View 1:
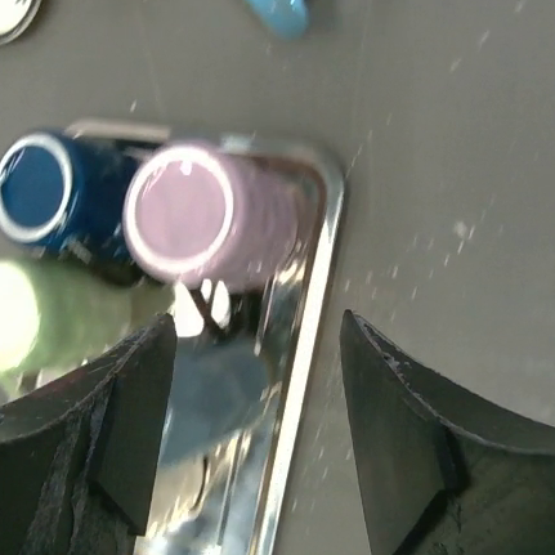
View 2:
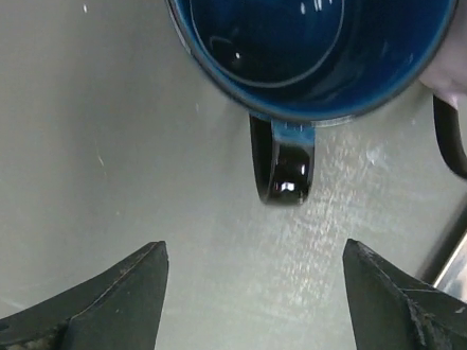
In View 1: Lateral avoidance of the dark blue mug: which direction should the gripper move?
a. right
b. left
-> a
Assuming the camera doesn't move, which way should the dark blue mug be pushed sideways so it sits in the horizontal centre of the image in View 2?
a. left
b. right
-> a
